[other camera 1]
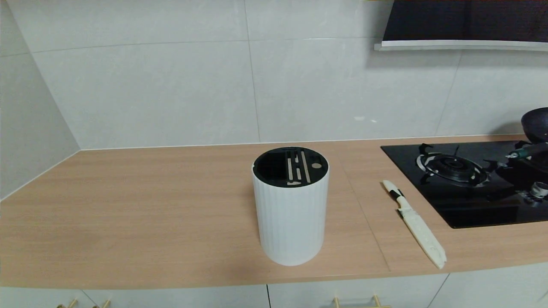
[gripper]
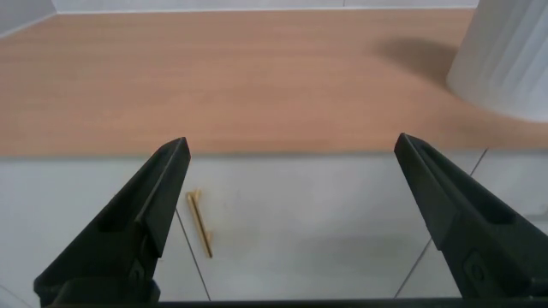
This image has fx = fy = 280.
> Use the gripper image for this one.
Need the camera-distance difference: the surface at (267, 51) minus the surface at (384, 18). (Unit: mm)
-180 mm
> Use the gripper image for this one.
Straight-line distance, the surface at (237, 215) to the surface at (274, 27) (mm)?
448 mm
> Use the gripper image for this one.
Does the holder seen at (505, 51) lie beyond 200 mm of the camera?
yes
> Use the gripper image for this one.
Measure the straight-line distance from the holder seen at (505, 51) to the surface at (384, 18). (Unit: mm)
448 mm
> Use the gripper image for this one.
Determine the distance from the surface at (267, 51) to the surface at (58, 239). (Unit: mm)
446 mm
